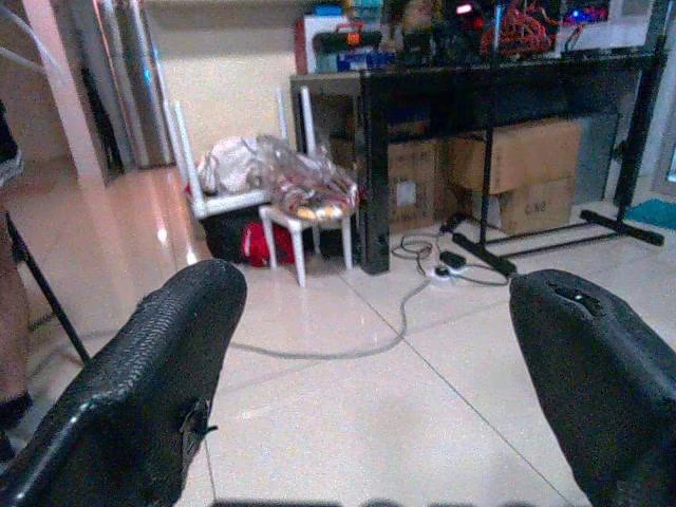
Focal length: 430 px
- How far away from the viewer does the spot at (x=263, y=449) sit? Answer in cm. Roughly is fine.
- About 89 centimetres.
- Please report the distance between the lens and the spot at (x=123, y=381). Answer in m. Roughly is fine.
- About 0.06 metres.
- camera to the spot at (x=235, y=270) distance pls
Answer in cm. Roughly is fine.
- About 10 centimetres.
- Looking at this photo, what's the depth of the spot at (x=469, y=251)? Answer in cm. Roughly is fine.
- About 162 centimetres.
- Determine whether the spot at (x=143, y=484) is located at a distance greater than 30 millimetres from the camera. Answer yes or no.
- Yes.
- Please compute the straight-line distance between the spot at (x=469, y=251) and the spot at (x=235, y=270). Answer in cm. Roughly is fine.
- About 160 centimetres.
